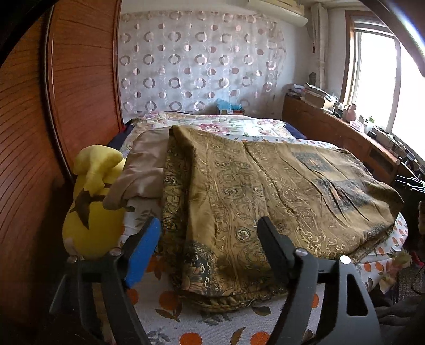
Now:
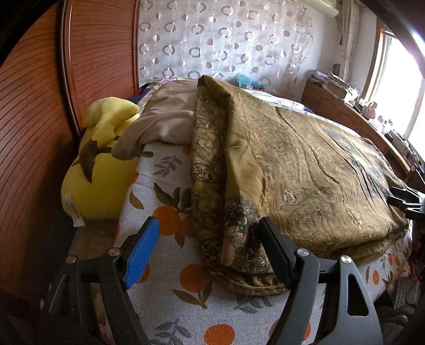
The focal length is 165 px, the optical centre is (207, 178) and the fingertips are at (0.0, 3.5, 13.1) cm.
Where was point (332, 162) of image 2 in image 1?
[296, 189]
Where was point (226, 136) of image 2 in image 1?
[189, 189]
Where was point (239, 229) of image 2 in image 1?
[192, 264]
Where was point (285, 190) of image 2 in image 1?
[239, 229]
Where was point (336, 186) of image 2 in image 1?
[292, 217]
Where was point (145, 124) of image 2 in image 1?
[126, 182]
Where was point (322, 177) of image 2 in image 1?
[281, 209]
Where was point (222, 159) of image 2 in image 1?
[187, 210]
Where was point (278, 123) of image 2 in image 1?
[241, 162]
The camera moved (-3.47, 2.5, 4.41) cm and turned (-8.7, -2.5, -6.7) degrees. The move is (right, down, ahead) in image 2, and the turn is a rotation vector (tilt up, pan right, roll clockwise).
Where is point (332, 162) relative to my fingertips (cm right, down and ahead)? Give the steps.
Match in image 1: (296, 189)
Lens distortion: too large to triangulate
Depth ≈ 19.8 cm
Right of the camera ≈ 19.2 cm
Down from the camera ≈ -2.5 cm
Offset = (right, down, depth) - fingertips = (19.2, -2.5, 19.8) - (0.0, 3.5, 13.1) = (19.2, -6.0, 6.7) cm
Between the fingers? no
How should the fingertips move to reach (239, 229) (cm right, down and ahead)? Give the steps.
Match in image 1: (192, 264)
Lens distortion: too large to triangulate
Depth ≈ 10.0 cm
Right of the camera = (x - centre x) · depth / focal length = (239 - 207) · 10.0 / 165 = 1.9 cm
Down from the camera = (y - centre y) · depth / focal length = (229 - 178) · 10.0 / 165 = 3.1 cm
Offset = (right, down, depth) - fingertips = (1.9, 3.1, 10.0) - (0.0, 3.5, 13.1) = (1.9, -0.4, -3.1) cm
Between the fingers? maybe
